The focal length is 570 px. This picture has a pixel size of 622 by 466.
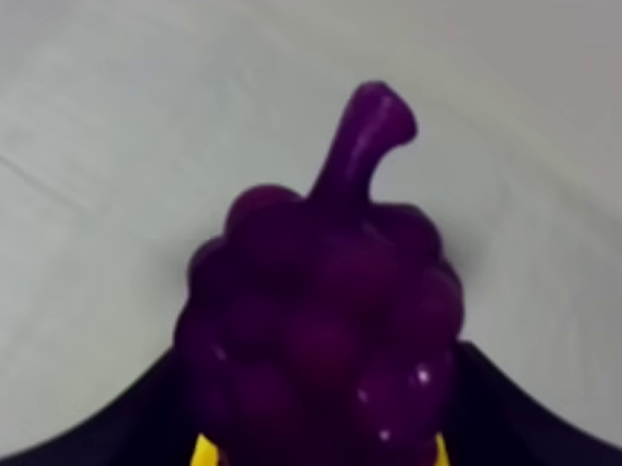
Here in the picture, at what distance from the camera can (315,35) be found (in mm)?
388

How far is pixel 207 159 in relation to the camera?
14.46 inches

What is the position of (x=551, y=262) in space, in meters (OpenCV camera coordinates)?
(0.175, 0.022, 0.387)

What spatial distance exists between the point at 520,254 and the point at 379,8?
197mm

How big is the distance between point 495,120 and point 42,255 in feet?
1.038

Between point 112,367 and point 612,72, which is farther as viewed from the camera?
point 112,367

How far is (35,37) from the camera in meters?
0.370

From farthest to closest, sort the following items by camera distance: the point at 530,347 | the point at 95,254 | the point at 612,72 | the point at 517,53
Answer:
1. the point at 530,347
2. the point at 95,254
3. the point at 517,53
4. the point at 612,72

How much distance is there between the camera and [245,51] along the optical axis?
387mm

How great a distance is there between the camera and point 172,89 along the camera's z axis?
0.374 metres

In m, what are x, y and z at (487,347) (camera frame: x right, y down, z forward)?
(0.119, 0.078, 0.367)

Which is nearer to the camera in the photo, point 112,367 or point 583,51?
point 583,51

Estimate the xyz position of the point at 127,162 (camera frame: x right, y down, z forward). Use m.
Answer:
(-0.122, -0.047, 0.360)

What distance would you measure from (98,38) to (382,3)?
0.671 feet

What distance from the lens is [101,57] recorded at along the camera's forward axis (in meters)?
0.373

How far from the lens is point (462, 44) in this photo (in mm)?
332

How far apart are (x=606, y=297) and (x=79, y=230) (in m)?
0.381

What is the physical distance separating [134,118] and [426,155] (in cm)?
20.2

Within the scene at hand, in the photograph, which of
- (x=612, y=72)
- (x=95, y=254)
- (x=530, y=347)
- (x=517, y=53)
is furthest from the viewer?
(x=530, y=347)

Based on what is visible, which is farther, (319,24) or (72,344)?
(319,24)

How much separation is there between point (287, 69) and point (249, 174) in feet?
0.269

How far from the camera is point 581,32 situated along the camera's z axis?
0.275 meters

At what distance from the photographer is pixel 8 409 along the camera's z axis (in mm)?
314
